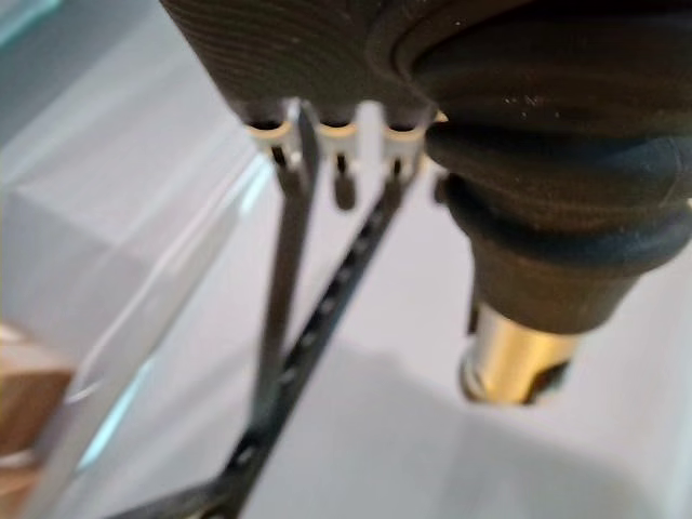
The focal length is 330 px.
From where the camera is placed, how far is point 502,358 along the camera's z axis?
6.25 inches

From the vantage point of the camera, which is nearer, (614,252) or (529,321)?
(614,252)

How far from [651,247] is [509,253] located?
0.047 metres

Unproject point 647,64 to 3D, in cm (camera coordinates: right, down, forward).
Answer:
(3.5, -2.5, 3.9)

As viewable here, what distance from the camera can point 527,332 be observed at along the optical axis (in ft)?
0.458

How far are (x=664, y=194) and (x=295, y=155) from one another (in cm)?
9.8

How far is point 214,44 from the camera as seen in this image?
0.194 feet

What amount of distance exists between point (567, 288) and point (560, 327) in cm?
4.3

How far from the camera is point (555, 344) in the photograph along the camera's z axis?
137 millimetres

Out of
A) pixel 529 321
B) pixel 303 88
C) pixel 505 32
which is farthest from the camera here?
pixel 529 321

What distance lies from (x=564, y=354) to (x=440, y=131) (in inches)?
5.12

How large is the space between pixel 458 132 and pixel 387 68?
0.055ft

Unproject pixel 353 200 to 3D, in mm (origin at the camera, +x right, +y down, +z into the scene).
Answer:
(-3, -61, 292)

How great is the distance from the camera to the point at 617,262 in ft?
0.294

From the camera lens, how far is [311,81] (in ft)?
0.218

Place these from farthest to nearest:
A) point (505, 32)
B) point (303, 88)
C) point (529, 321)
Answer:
point (529, 321) → point (303, 88) → point (505, 32)

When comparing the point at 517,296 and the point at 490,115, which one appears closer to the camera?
the point at 490,115

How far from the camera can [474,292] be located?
0.146 m

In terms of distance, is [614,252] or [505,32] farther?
[614,252]

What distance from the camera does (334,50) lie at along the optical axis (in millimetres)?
59

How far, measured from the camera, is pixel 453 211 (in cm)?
8.6

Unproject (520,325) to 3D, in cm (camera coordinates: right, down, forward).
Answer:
(7.0, 2.4, 13.9)

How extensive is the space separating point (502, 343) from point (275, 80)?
142mm
